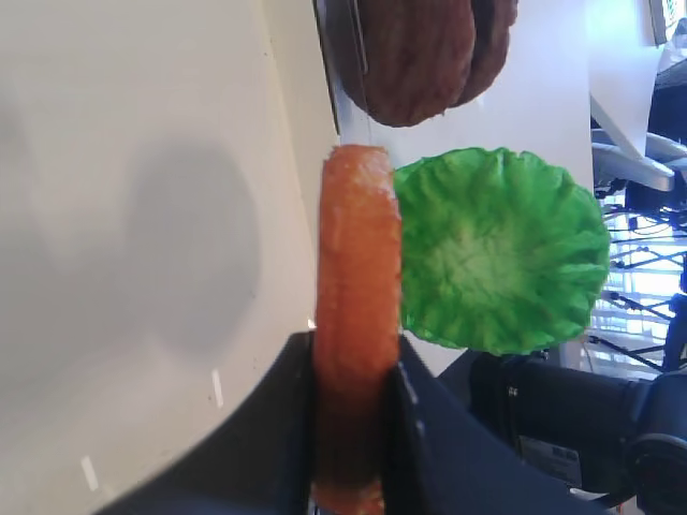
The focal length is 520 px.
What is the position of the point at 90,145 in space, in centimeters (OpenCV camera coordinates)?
(-9.2, -3.2, 19.2)

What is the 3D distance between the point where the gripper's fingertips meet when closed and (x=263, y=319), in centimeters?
13.9

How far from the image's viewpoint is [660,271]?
3.247 metres

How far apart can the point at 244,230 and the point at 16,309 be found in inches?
3.74

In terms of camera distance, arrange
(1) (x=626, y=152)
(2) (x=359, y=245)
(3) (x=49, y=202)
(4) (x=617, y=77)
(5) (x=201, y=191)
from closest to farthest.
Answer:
(2) (x=359, y=245) < (3) (x=49, y=202) < (5) (x=201, y=191) < (4) (x=617, y=77) < (1) (x=626, y=152)

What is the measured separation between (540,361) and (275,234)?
1.058 feet

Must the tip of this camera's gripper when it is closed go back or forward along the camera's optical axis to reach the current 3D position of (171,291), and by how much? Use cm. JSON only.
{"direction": "forward", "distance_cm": 9.7}

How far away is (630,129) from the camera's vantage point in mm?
976

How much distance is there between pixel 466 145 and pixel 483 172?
5.26 inches

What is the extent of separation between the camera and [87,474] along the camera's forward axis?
197 mm

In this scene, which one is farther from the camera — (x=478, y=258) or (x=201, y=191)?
(x=478, y=258)

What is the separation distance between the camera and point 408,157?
0.338 m

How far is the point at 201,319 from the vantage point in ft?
0.751

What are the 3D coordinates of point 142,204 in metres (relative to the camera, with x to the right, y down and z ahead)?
(-0.079, -0.011, 0.207)

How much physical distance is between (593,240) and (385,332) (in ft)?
0.625

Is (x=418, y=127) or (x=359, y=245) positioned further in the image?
(x=418, y=127)

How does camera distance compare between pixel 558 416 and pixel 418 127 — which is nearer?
pixel 418 127

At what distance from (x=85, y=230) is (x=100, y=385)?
5.9cm

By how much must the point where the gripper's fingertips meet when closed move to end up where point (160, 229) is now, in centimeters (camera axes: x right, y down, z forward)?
(-7.5, -3.0, 9.2)

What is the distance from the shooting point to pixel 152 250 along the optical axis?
211 mm

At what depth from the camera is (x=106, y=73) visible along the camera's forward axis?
195 mm

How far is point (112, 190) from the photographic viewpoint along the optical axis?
7.81 inches

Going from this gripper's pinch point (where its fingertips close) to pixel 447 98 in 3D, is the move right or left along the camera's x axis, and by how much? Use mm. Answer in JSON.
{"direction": "right", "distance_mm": 44}

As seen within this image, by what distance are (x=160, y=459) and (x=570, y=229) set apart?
21.0 cm

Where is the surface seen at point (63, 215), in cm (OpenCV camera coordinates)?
(-9.9, -0.6, 18.6)

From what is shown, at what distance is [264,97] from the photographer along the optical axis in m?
0.246

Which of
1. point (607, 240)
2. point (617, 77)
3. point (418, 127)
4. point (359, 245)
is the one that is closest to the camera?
point (359, 245)
